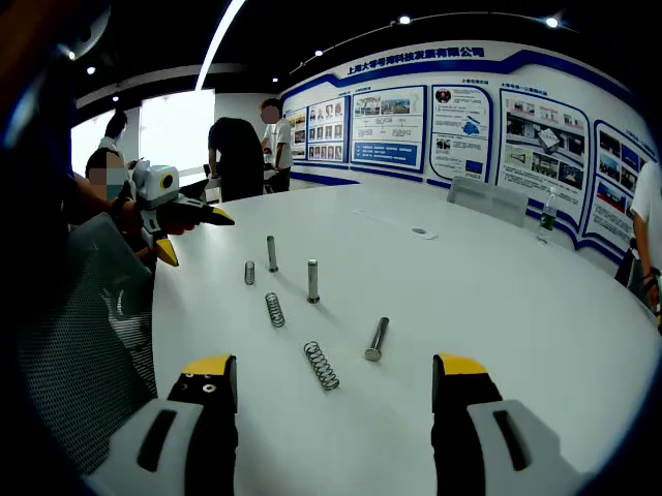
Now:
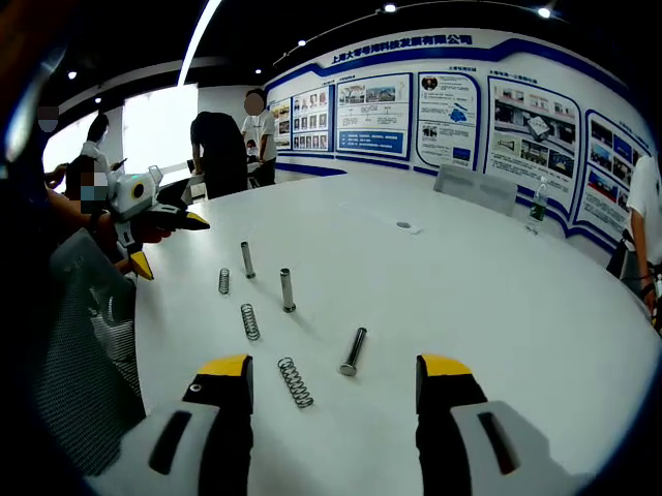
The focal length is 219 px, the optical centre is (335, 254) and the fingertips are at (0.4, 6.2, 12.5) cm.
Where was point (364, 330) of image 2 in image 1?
[387, 320]
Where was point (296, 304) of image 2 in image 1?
[319, 296]
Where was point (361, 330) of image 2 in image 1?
[384, 319]
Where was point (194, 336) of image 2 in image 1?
[217, 322]
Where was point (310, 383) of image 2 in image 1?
[336, 367]
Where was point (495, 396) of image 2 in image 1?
[509, 394]
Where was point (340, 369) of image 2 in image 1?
[365, 353]
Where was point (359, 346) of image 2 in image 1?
[382, 334]
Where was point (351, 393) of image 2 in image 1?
[374, 378]
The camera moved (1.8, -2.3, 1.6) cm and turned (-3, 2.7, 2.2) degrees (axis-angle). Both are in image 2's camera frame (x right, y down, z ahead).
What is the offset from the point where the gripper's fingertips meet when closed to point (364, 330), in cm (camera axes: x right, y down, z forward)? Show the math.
Match in image 1: (387, 320)
Lens distortion: small
Without the rotation = (387, 320) rotated by (3, -2.7, -2.2) degrees = (378, 305)
Disparity in y = 305 − 330 = -25 px
Pixels from centre = 305 − 254 = 51 px
Depth = (focal length × move down − pixels from centre × move ahead) ÷ disparity = (219 × (-2.3) − 51 × 1.6) ÷ (-25) = (-503.7 − 81.6) ÷ (-25) = -585.3 ÷ (-25) = 23.4 cm
Right of the camera ≈ 3.3 cm
Down from the camera ≈ 8.5 cm
Offset = (right, down, depth) − fingertips = (3.3, 8.5, 23.4) − (0.4, 6.2, 12.5) = (2.9, 2.3, 10.9) cm
Is that point where the fingertips would close? no
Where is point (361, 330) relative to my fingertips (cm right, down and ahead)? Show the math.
Match in image 1: (384, 319)
Lens distortion: small
Without the rotation = (384, 319) rotated by (3, -2.7, -2.2) degrees = (375, 304)
Disparity in y = 304 − 330 = -26 px
Pixels from centre = 304 − 254 = 50 px
Depth = (focal length × move down − pixels from centre × move ahead) ÷ disparity = (219 × (-2.3) − 50 × 1.6) ÷ (-26) = (-503.7 − 80) ÷ (-26) = -583.7 ÷ (-26) = 22.5 cm
Right of the camera ≈ 2.9 cm
Down from the camera ≈ 8.1 cm
Offset = (right, down, depth) − fingertips = (2.9, 8.1, 22.5) − (0.4, 6.2, 12.5) = (2.5, 1.9, 10.0) cm
Is that point where the fingertips would close? no
